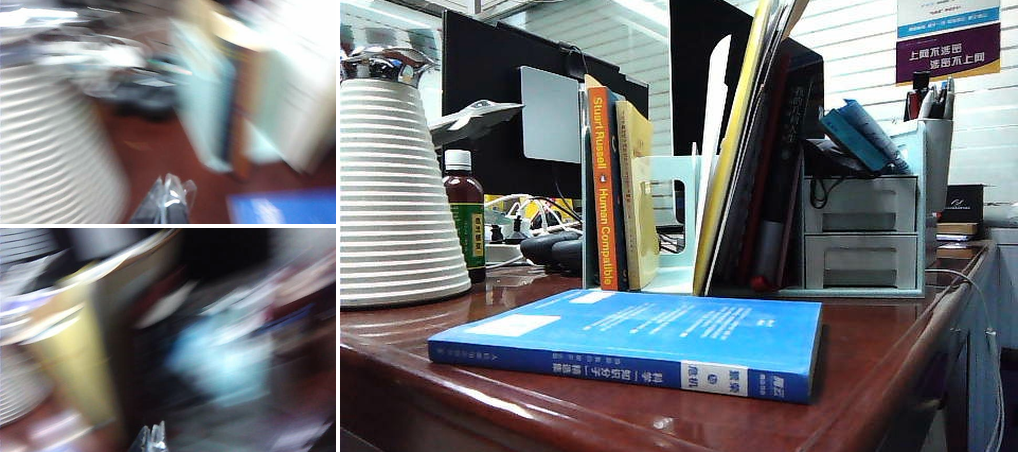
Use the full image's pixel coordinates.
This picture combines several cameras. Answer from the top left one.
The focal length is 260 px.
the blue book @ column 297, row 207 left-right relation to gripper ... right
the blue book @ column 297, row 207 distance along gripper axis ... 0.16m
